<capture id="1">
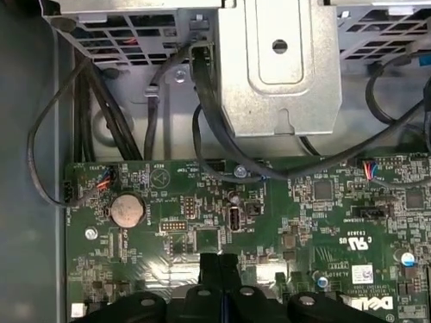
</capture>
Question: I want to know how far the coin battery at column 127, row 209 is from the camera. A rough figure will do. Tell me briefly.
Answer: The distance from the camera to the coin battery at column 127, row 209 is 0.21 m.

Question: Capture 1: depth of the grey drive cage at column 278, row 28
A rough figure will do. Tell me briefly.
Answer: From the lens, the grey drive cage at column 278, row 28 is about 0.14 m away.

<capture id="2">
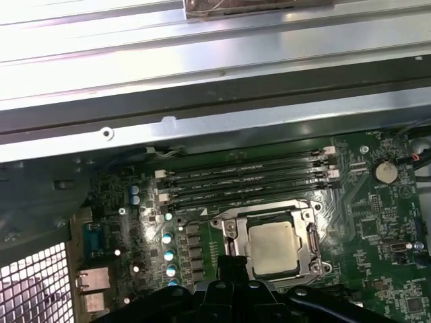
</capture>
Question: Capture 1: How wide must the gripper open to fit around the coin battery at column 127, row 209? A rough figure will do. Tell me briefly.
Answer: In reality, the coin battery at column 127, row 209 is 0.02 m wide.

